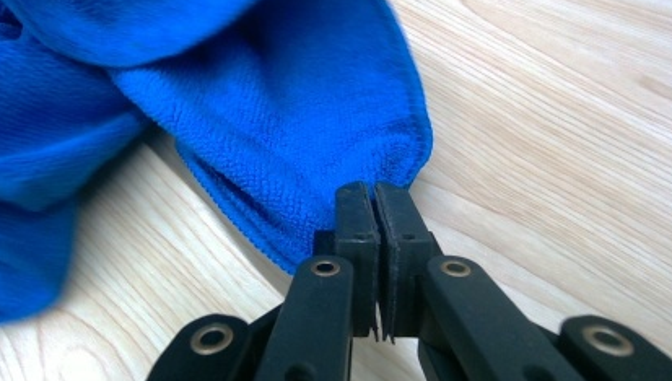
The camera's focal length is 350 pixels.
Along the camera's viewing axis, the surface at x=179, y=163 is 15.2 centimeters out.
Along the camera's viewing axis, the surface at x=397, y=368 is 11.0 centimeters out.
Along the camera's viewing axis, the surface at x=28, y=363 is 12.0 centimeters out.
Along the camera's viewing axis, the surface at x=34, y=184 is 10.5 centimeters out.
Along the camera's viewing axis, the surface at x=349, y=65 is 14.0 centimeters out.
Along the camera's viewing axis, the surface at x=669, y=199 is 12.6 centimeters out.
